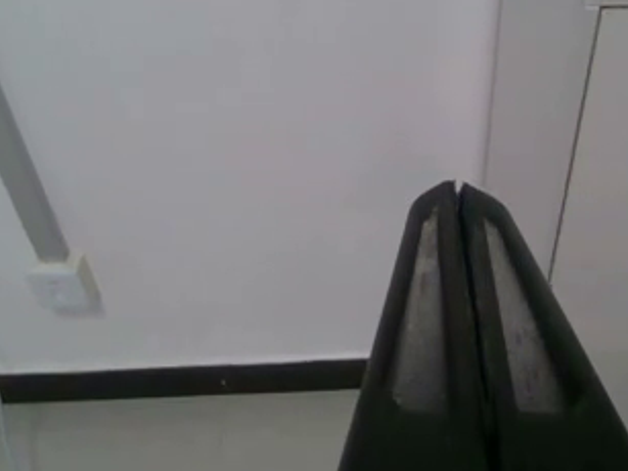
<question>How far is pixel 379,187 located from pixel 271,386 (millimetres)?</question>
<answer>477 millimetres</answer>
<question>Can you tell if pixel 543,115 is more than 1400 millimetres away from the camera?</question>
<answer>Nope</answer>
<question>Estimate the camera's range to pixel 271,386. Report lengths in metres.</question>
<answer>1.242 metres</answer>
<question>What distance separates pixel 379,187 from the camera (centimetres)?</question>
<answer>96.1 centimetres</answer>
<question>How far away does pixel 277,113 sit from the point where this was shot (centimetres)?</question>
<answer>89.3 centimetres</answer>
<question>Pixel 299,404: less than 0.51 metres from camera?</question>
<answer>Nope</answer>
